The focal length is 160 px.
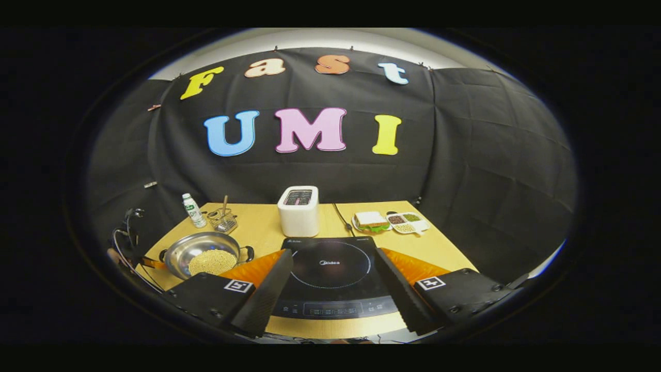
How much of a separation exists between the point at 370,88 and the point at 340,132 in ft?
1.115

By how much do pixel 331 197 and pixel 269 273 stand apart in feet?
2.581

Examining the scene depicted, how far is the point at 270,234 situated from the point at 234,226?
0.588 ft

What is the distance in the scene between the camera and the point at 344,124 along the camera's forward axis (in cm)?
67.7

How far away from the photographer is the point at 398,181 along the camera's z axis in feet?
2.851

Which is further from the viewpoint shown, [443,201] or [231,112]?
[443,201]

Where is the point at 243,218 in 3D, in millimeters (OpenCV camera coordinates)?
(-419, 107, 658)

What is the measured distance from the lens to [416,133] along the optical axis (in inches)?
28.33

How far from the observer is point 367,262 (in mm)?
350

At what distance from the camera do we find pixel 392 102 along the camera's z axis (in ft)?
2.036

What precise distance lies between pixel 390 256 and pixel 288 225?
402mm

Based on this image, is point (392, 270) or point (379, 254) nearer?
point (392, 270)

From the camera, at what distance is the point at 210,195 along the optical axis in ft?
2.566

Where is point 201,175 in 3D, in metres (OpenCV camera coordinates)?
(-0.831, -0.168, 0.707)

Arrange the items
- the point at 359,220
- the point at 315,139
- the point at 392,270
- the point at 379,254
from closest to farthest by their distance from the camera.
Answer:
the point at 392,270, the point at 379,254, the point at 359,220, the point at 315,139

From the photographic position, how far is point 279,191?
832mm

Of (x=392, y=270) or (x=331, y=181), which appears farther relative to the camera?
(x=331, y=181)

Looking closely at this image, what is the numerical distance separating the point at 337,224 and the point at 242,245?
0.376m

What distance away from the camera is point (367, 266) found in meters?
0.335

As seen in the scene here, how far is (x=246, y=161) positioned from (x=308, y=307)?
2.603ft

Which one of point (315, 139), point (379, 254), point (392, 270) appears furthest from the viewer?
point (315, 139)

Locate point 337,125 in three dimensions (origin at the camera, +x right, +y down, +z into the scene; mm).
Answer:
(32, -400, 676)

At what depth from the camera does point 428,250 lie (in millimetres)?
398
